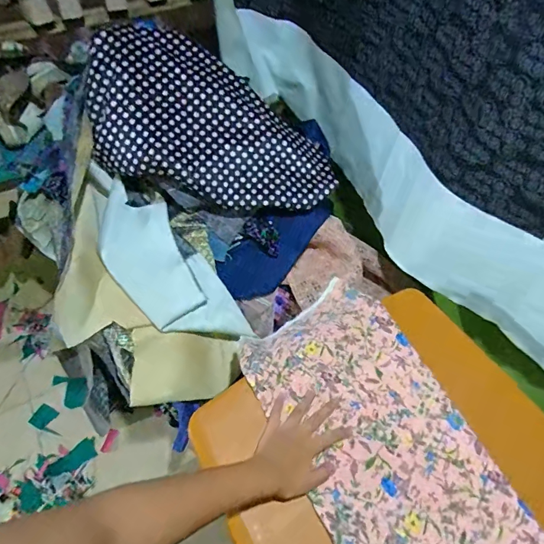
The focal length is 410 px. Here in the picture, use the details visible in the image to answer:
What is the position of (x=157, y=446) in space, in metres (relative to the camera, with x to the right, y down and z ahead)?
(-0.359, 0.548, 1.278)

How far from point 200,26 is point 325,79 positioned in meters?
0.615

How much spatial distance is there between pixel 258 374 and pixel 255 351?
0.063 metres

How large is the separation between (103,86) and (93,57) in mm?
60

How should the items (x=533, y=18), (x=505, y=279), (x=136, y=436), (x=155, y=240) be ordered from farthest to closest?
(x=136, y=436)
(x=155, y=240)
(x=505, y=279)
(x=533, y=18)

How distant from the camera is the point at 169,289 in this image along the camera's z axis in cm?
82.4

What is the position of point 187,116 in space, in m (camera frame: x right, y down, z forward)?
(-0.164, -0.302, 0.791)

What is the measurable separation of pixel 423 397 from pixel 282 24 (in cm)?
95.8

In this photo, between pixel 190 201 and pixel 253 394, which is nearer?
pixel 253 394

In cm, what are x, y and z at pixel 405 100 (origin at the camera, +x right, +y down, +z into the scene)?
(25.1, -32.2, 76.7)

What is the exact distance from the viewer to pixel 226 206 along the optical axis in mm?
818

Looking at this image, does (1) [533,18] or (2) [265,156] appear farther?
(2) [265,156]

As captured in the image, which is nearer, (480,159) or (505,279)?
(480,159)

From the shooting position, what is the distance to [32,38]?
97.2 centimetres

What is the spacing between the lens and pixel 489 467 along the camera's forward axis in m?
0.557

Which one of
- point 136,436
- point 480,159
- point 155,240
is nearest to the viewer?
point 480,159

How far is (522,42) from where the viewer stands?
52.5 centimetres

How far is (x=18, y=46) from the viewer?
0.970m

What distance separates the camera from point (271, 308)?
882 millimetres

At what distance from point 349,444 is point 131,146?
2.088 ft

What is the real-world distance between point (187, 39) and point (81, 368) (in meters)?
1.051

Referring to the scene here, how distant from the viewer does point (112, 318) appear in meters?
0.814

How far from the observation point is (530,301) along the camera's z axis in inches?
28.95
